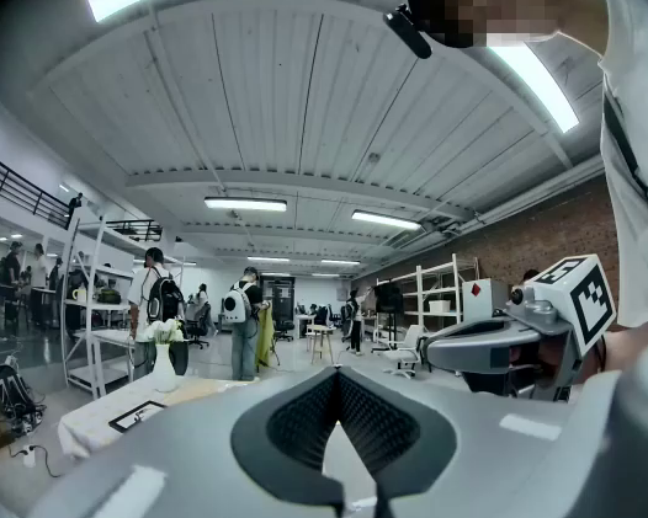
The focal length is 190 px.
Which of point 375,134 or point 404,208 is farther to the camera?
point 404,208

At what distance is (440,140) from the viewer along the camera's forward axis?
1712mm

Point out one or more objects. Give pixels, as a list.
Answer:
- brick wall [551, 230]

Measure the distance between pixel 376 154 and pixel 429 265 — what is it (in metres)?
3.187

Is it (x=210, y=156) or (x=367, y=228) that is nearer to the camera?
(x=210, y=156)

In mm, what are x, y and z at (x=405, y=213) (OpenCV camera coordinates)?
(1583, -913, 3387)

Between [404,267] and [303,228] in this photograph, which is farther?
[404,267]

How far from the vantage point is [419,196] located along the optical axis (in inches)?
112.86

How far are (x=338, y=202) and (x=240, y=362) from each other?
10.109 feet

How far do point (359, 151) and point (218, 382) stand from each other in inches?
98.95

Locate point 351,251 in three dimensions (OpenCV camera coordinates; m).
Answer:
(0.796, -0.220, 5.299)

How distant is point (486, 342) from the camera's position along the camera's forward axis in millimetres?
111

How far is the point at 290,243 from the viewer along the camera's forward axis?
16.323 ft

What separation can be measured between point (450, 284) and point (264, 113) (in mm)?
4211

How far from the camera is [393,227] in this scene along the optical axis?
4057 millimetres

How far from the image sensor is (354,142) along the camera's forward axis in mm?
1943

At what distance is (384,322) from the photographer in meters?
4.390

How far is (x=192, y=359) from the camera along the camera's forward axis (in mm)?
3083
